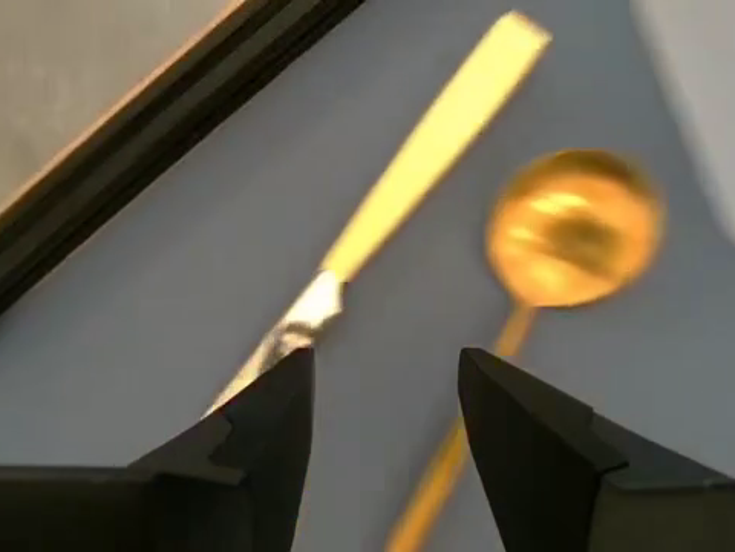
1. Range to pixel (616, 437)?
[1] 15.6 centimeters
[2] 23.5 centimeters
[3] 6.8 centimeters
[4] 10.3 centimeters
3
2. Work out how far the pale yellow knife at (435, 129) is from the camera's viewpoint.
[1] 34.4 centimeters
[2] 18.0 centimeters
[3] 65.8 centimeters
2
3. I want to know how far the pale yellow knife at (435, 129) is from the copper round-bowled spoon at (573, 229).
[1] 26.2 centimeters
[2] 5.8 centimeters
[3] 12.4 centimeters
2
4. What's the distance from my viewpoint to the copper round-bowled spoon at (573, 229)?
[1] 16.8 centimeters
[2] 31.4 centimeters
1
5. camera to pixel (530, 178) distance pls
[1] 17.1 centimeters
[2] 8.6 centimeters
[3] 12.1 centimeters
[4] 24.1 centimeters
1
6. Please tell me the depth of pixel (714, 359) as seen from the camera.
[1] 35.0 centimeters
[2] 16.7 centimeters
2
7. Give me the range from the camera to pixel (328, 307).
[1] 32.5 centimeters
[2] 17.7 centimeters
2
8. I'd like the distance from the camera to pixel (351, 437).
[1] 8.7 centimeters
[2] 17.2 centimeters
2
